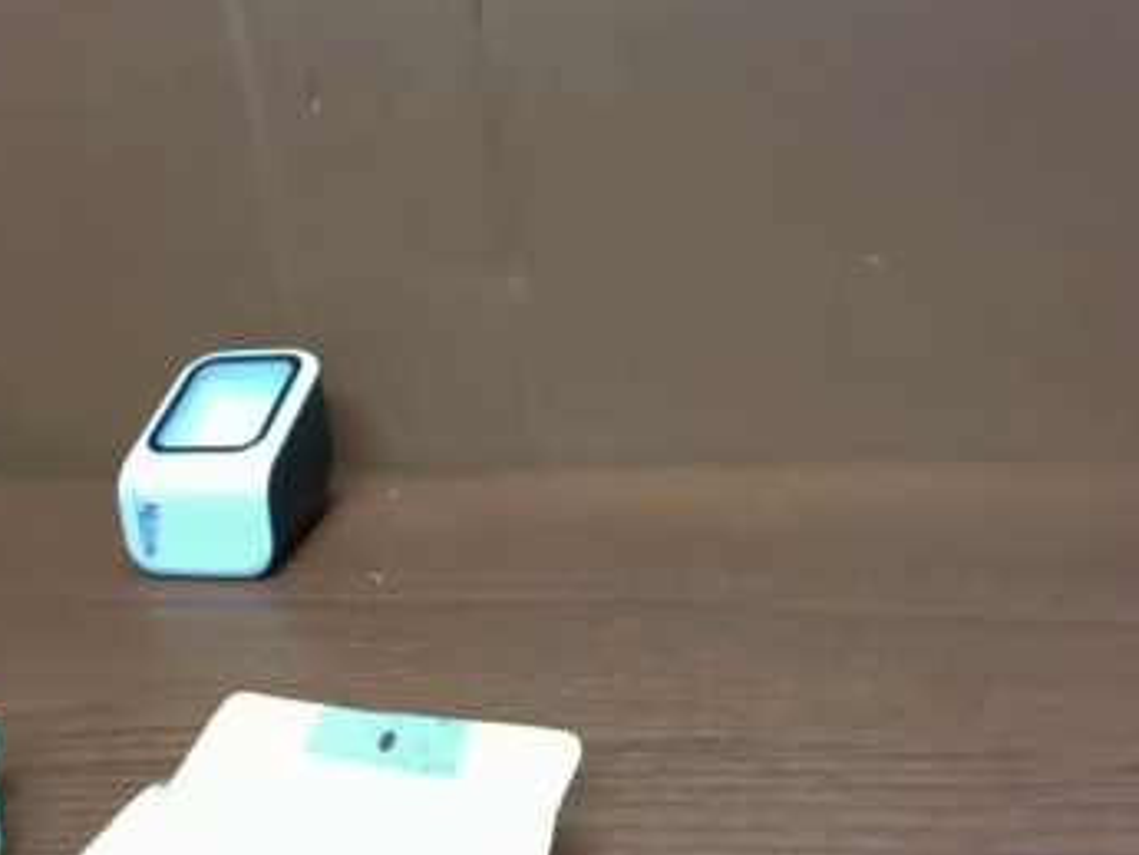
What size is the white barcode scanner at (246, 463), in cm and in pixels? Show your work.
Real size ~ 11.3 cm
Edge pixels: (123, 463), (331, 463)
Apparent size = 331 - 123 = 208 px
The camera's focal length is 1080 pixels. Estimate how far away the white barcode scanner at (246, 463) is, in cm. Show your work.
Depth = focal length * real size / apparent size = 1080 * 11.3 / 208 = 58.7 cm
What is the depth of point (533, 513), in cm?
59.2
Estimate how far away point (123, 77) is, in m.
0.612
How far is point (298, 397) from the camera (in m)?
0.577
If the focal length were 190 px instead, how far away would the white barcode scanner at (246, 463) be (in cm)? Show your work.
Depth = focal length * real size / apparent size = 190 * 11.3 / 208 = 10.3 cm
